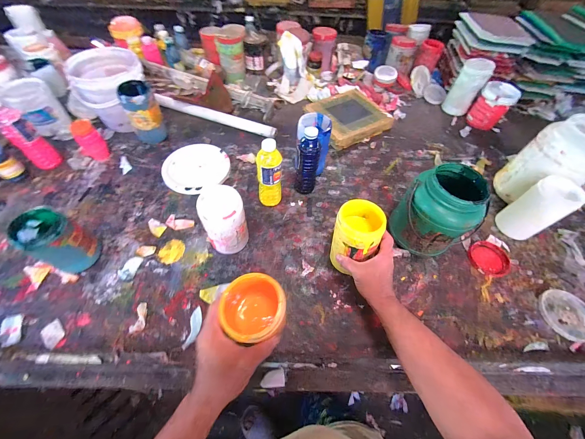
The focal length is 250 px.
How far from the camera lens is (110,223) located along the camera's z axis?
66.8 cm

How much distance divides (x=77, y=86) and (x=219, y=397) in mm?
919

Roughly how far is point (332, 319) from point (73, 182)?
0.82 metres

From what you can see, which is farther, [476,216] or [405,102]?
[405,102]

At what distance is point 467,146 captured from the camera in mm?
895

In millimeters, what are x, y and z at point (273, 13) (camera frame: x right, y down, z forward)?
(-104, -1110, 1344)

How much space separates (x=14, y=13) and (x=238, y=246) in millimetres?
1395

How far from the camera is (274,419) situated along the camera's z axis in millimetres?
1130

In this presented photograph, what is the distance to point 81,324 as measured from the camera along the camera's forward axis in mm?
531

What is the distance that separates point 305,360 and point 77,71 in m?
1.04

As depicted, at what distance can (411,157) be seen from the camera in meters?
0.85

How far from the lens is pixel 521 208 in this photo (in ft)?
2.17

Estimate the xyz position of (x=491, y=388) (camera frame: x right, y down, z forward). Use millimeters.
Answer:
(277, 236, 347)

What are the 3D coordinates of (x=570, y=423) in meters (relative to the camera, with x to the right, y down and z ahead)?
(1.299, 0.951, 1.165)

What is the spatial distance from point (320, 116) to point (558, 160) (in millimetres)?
592

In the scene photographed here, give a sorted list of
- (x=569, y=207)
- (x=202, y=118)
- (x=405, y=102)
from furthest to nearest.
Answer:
(x=405, y=102) > (x=202, y=118) > (x=569, y=207)

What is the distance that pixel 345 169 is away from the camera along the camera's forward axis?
2.668 ft

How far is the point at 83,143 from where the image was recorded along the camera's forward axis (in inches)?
28.75

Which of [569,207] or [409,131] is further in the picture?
[409,131]

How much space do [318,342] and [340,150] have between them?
60.1 centimetres

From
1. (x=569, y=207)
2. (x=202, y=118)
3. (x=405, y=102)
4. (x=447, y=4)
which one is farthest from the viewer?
(x=447, y=4)

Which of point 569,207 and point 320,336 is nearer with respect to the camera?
point 320,336

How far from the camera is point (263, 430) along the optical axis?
111.4cm
